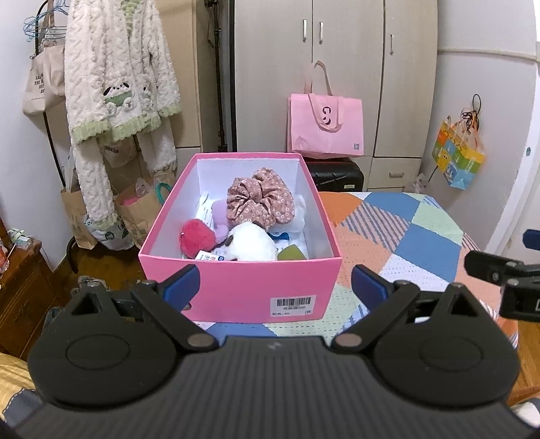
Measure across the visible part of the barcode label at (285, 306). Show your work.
True size: about 5.0 cm
Opposite edges: (269, 308), (314, 305)
Size in the image = sqrt((314 - 269)^2 + (308 - 305)^2) = 45 px
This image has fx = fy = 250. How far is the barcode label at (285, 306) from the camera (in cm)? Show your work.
Distance from the camera = focal length * true size / size in the image = 250 * 5.0 / 45 = 27.8 cm
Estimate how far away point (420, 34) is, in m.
0.87
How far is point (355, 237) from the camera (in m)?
0.44
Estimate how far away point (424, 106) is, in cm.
108.7
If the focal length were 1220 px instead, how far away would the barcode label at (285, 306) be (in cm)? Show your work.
Distance from the camera = focal length * true size / size in the image = 1220 * 5.0 / 45 = 135.6 cm
